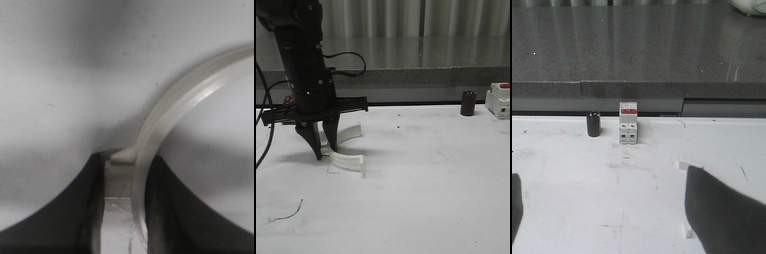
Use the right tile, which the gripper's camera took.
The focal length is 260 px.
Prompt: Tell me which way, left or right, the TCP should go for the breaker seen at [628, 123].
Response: right

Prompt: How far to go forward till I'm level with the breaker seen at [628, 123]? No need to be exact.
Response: 0.40 meters

